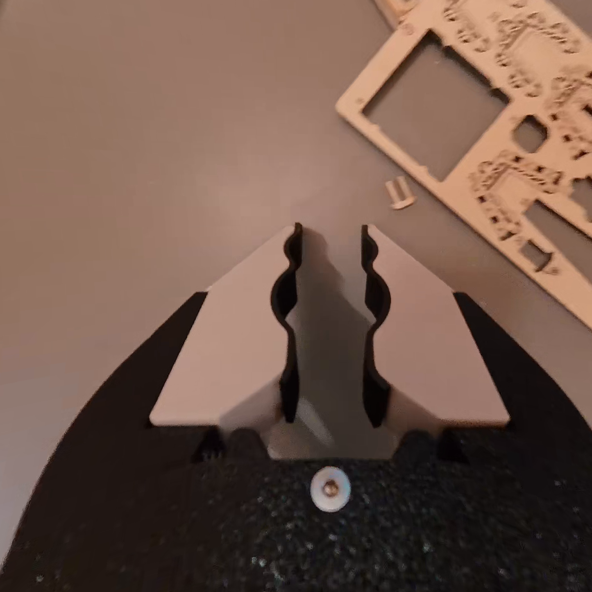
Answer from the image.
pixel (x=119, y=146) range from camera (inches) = 6.5
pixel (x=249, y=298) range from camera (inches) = 3.8
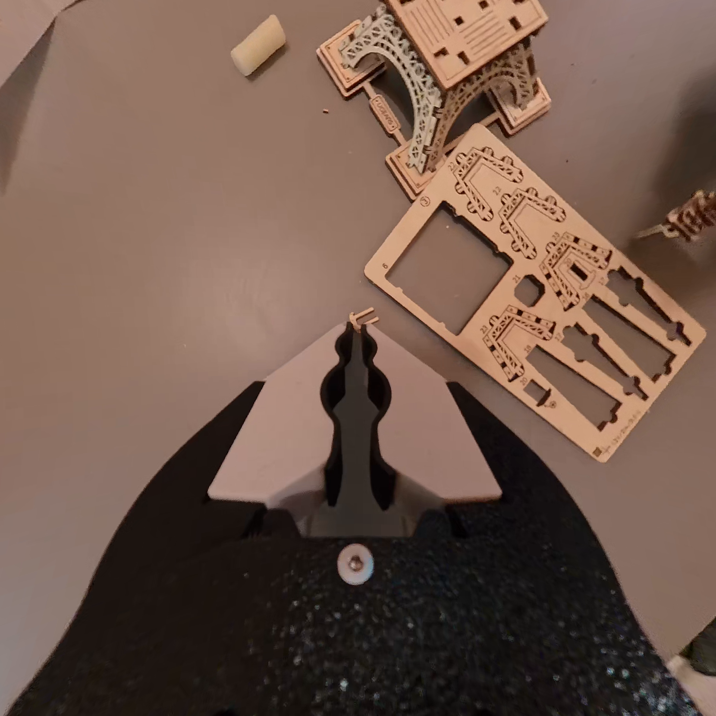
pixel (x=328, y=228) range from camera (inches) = 6.0
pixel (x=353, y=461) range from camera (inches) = 6.3
